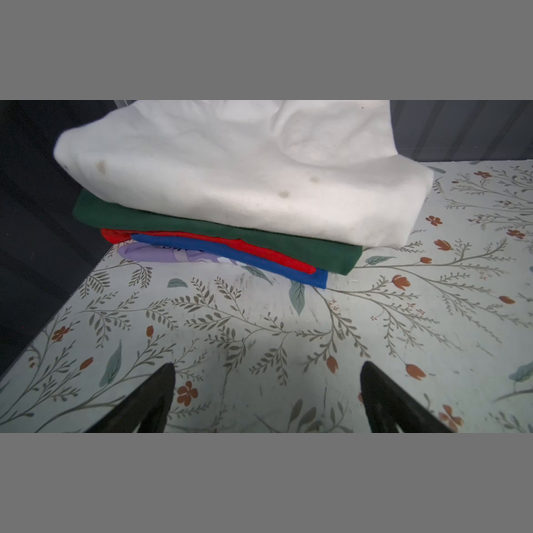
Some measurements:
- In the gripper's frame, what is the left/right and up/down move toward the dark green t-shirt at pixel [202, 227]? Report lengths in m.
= left: 0.05, then up: 0.04
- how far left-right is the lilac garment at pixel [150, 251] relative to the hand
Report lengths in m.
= left: 0.12
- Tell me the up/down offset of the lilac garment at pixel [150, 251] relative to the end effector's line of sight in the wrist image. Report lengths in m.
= up: 0.01
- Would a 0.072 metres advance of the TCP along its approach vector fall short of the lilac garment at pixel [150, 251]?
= Yes
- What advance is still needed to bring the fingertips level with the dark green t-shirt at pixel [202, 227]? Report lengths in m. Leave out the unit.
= 0.10
